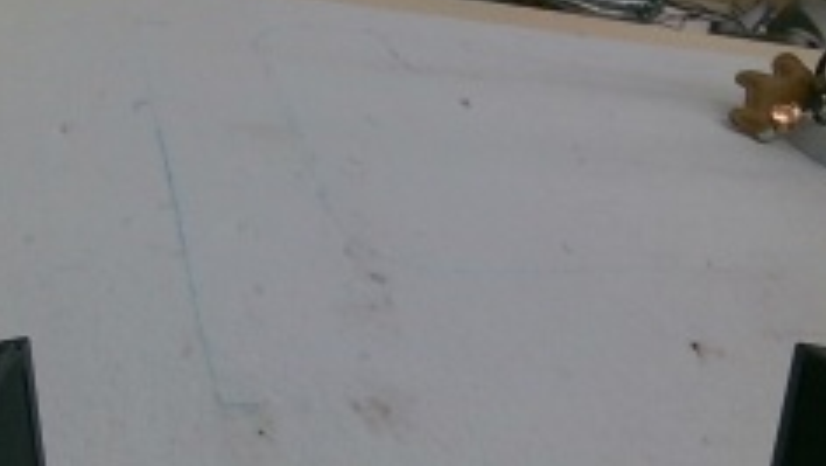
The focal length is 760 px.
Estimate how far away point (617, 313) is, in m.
0.27
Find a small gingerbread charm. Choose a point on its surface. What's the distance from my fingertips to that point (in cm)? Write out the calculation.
Where the fingertips would meet: at (393, 379), depth ~ 11.4 cm
Small gingerbread charm: at (778, 92), depth ~ 40.2 cm
Forward = object depth - fingertip depth = 40.2 - 11.4 = 28.8 cm
Right of the fingertips ~ 23.0 cm
Down from the fingertips ~ -13.3 cm
Straight-line distance = sqrt(forward**2 + right**2 + down**2) = sqrt(28.8**2 + 23.0**2 + (-13.3)**2) = 39.2 cm
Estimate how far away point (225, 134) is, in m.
0.29
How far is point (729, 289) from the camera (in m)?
0.29
